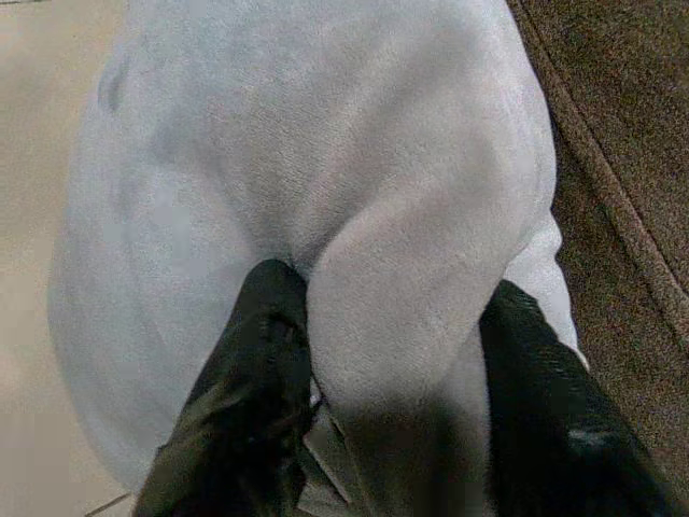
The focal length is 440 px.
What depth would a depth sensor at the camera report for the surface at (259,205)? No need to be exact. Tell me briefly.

I'd say 0.09 metres.

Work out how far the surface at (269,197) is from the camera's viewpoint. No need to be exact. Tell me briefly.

Maybe 0.09 metres.

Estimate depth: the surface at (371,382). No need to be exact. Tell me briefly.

It's 0.07 metres away.

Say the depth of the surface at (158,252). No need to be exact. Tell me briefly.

The surface at (158,252) sits about 0.11 metres away.

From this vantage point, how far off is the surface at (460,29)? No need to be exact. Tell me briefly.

0.08 metres.

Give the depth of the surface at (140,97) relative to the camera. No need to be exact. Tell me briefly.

0.12 metres or so.

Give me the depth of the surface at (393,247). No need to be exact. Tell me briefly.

0.07 metres, roughly.

